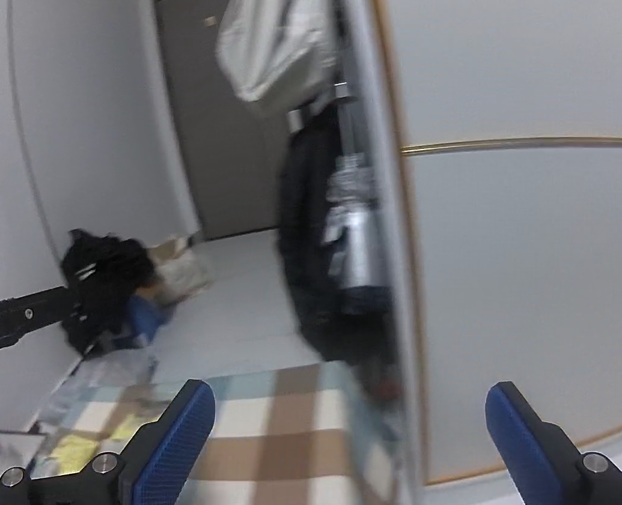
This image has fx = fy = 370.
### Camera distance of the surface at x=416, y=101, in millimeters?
324

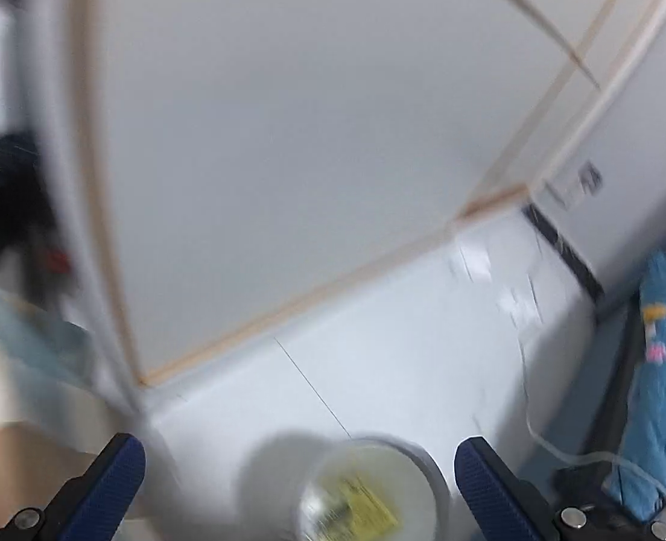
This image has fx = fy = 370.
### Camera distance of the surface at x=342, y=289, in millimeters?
702

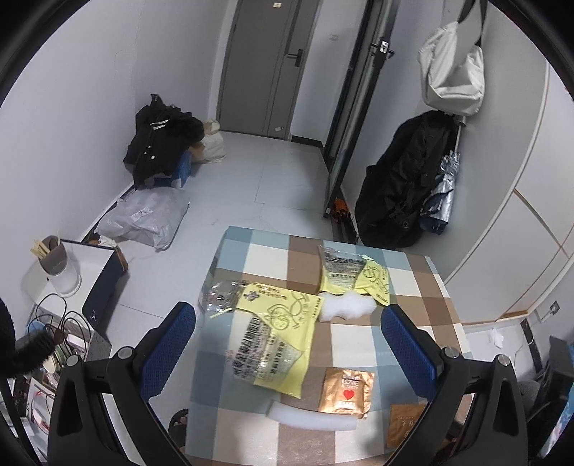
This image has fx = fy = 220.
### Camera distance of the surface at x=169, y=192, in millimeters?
934

